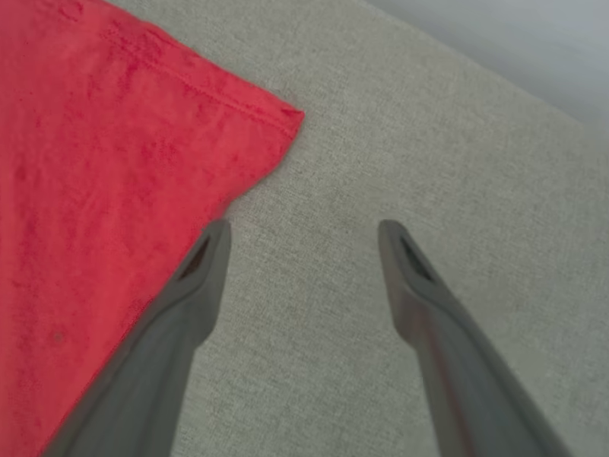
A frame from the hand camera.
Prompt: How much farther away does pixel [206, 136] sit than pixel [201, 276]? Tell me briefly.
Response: Just about 4.5 inches.

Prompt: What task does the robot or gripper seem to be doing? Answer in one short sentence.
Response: It seems to be handling a piece of cloth, perhaps to grasp or fold it.

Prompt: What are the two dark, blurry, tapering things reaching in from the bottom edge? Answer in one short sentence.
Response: They are the two fingers of the gripper that the camera is mounted on.

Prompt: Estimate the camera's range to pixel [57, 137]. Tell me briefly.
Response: It's about 7.5 inches away.

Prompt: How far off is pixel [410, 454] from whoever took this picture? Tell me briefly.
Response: Somewhere near 8.2 inches.

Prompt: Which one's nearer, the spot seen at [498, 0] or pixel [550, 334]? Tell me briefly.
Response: Pixel [550, 334] is nearer the lens.

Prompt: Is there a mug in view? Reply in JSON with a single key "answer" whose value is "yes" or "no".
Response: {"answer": "no"}

